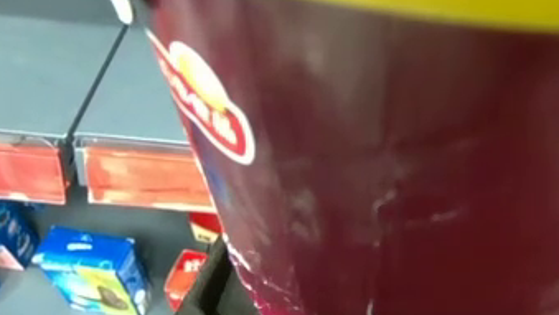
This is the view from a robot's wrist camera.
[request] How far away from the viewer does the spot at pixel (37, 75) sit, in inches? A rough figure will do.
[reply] 18 in.
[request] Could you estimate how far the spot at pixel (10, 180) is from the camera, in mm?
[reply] 417 mm.
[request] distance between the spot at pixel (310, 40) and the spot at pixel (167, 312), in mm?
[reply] 718 mm.
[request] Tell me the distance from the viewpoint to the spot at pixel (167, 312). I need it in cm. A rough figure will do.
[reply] 71 cm.
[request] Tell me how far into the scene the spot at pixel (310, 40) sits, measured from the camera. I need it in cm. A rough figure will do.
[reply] 4 cm.
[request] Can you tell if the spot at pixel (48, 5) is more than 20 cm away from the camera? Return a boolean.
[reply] True
